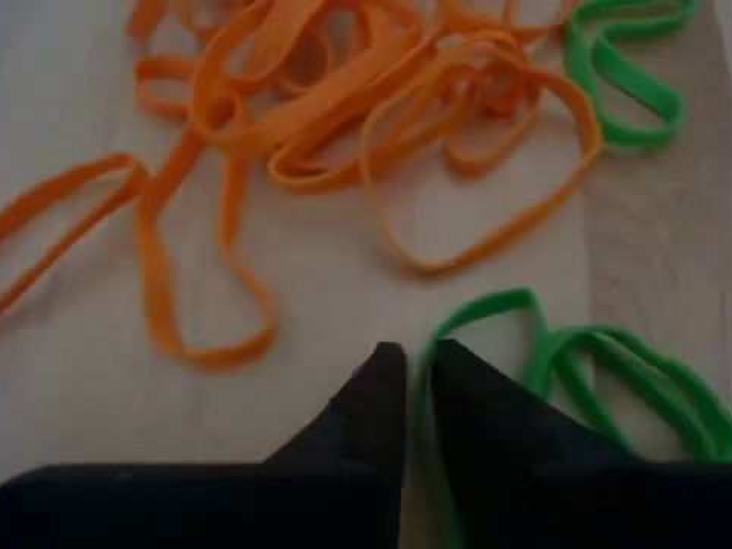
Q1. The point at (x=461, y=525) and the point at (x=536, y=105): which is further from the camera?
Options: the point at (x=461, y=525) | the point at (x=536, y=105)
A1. the point at (x=536, y=105)

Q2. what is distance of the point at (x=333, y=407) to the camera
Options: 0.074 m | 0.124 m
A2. 0.074 m

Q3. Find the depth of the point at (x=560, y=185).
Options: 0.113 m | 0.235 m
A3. 0.113 m

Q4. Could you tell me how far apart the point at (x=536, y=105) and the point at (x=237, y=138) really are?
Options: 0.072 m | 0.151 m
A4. 0.072 m

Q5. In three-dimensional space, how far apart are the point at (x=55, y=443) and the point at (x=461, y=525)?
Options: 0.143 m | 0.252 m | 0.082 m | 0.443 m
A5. 0.082 m

